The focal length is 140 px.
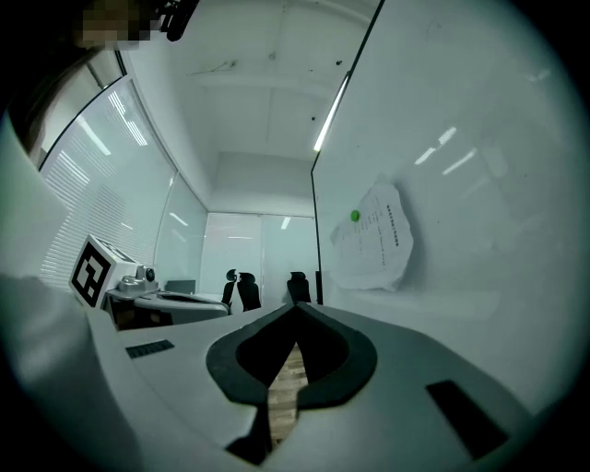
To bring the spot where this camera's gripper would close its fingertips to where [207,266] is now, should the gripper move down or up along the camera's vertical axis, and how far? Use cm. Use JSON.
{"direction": "down", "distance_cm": 54.6}

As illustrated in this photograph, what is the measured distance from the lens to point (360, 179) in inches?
12.79

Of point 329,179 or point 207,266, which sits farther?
point 207,266

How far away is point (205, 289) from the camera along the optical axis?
219.9 centimetres

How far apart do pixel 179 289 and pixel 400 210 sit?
7.717 ft

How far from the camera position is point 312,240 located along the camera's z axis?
2.967 m

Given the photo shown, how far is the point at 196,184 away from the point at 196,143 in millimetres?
672

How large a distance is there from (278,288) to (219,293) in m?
1.113

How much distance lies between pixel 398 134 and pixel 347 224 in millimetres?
264

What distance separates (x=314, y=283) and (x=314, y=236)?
39.11 inches

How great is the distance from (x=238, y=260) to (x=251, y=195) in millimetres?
1339

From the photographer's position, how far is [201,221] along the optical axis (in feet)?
7.474

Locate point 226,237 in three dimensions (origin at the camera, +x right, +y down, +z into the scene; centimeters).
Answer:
(-135.9, 4.9, 254.5)

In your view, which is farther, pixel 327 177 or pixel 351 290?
pixel 327 177

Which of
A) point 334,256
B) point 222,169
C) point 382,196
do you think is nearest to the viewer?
point 382,196

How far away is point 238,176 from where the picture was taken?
2769mm

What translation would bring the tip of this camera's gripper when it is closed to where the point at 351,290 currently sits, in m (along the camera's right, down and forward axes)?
(0.162, 0.103, 0.251)

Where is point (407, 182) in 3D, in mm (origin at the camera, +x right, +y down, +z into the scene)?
(187, -87, 188)

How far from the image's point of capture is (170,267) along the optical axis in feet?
4.531

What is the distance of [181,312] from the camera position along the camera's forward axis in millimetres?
99

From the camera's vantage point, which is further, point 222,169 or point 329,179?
point 222,169

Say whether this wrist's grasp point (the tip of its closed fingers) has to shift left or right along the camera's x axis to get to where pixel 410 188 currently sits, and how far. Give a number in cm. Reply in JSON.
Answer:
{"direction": "right", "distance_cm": 19.4}

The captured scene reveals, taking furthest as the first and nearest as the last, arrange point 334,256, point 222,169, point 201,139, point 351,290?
point 222,169, point 201,139, point 334,256, point 351,290

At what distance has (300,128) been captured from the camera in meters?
2.323

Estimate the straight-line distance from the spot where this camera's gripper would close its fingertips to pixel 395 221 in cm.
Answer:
23.0

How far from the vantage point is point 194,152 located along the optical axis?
169.8 cm

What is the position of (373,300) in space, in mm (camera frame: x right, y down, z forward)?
(168, 141, 263)
